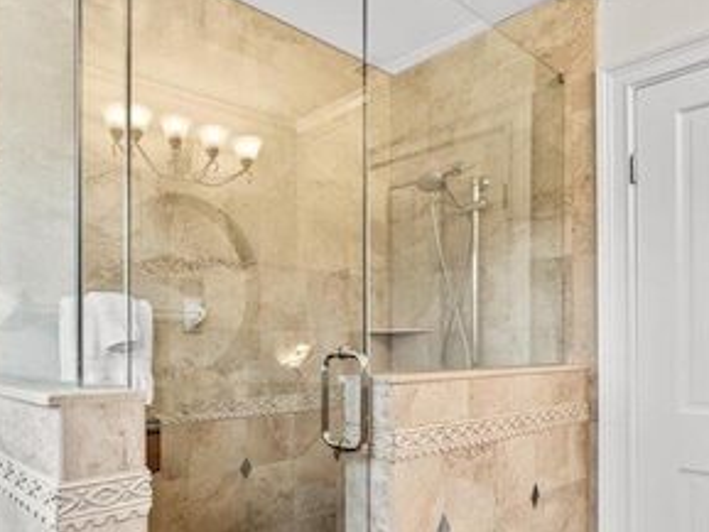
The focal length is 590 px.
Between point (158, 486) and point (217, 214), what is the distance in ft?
2.97

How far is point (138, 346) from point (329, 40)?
1.34 m

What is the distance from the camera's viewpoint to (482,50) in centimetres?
257

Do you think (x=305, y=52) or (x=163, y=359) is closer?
(x=163, y=359)

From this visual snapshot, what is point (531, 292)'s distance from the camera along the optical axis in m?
2.46

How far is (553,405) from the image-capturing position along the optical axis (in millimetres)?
2118

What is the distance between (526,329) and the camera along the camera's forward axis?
7.78 feet

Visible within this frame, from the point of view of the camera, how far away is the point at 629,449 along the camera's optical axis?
2.25 metres

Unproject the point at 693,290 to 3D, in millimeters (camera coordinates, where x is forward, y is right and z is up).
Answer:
(2207, 1032, -110)

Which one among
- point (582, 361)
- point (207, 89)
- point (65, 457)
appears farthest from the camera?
point (582, 361)

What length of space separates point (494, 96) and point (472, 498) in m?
1.53

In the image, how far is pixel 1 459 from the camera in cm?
98

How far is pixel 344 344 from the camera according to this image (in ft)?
5.33

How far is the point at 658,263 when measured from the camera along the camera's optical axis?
227cm

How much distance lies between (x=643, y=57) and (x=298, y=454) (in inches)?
70.0

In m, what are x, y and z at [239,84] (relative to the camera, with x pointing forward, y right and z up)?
(2.07, -0.41, 0.60)

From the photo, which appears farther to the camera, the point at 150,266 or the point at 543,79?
the point at 543,79

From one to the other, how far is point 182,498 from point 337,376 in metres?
0.57

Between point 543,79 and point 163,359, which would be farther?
point 543,79

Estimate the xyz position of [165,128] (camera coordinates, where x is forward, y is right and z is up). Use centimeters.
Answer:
(178, -58, 41)

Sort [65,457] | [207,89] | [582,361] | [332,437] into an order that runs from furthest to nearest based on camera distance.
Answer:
[582,361]
[207,89]
[332,437]
[65,457]

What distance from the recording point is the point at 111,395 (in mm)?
895

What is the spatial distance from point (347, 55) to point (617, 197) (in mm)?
1057
